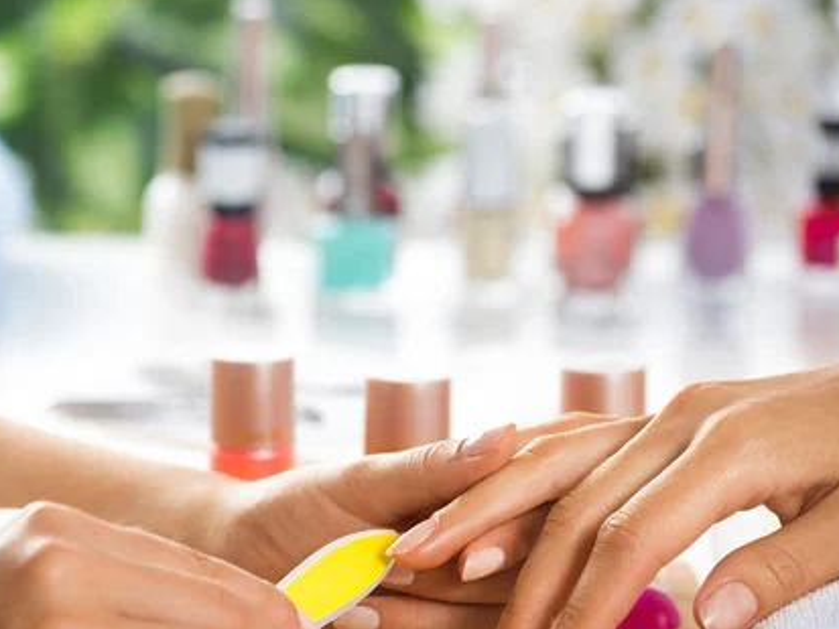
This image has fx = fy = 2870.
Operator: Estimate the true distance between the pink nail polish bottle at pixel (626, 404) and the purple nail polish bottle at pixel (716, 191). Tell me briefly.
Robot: I'd say 31.0 cm.
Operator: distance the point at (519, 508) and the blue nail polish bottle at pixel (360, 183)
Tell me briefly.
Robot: 39.0 cm or so.
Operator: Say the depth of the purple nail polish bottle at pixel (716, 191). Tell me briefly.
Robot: 106.6 cm or so.
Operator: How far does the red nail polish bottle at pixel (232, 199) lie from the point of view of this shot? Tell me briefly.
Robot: It's about 100.5 cm away.
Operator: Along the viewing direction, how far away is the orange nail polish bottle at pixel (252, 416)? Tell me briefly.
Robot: About 77.4 cm from the camera.
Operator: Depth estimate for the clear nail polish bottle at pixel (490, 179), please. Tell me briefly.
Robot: About 103.3 cm from the camera.
